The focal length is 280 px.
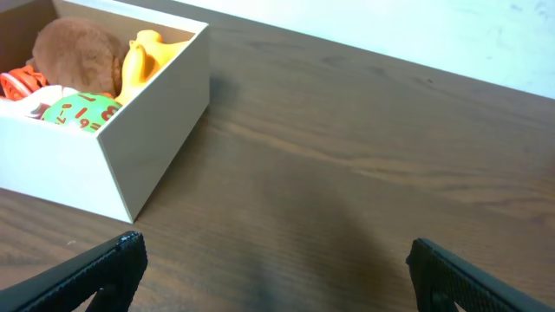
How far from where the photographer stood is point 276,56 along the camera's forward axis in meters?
0.484

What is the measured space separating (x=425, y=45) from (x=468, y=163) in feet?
0.885

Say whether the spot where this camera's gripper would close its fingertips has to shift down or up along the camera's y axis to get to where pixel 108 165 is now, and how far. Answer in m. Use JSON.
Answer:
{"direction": "up", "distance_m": 0.027}

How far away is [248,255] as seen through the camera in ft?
0.773

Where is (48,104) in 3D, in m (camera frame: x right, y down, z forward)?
(-0.193, -0.043, 0.237)

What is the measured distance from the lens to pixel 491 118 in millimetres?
454

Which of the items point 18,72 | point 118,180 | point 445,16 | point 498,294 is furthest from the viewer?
point 445,16

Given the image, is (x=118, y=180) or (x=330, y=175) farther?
(x=330, y=175)

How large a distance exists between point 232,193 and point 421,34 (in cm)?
46.8

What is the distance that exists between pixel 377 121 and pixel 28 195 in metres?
0.400

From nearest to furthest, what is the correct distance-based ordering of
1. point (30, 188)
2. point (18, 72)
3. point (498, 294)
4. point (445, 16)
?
point (498, 294)
point (30, 188)
point (18, 72)
point (445, 16)

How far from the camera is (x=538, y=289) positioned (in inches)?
9.99

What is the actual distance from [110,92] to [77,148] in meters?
0.121

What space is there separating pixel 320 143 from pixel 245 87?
0.461 ft

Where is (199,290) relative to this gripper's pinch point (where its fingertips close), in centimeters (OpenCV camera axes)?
(-5.6, 6.8, 11.6)

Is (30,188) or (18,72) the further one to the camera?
(18,72)

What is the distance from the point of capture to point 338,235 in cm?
26.2

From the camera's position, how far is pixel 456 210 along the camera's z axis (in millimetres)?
306

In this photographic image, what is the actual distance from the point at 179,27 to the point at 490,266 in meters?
0.389

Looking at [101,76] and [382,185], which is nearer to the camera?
[101,76]

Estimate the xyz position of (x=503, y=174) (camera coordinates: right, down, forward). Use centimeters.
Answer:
(29.6, 2.6, 36.1)

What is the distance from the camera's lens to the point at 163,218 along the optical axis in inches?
9.70

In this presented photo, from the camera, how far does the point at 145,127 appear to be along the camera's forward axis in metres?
0.220

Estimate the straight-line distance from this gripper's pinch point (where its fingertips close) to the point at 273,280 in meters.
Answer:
0.145

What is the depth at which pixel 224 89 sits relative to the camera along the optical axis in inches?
15.52

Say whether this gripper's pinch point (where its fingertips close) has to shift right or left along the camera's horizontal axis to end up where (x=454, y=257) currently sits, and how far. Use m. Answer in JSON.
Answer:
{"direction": "right", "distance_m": 0.051}

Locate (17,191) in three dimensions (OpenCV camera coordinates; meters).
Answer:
(-0.223, 0.032, 0.241)
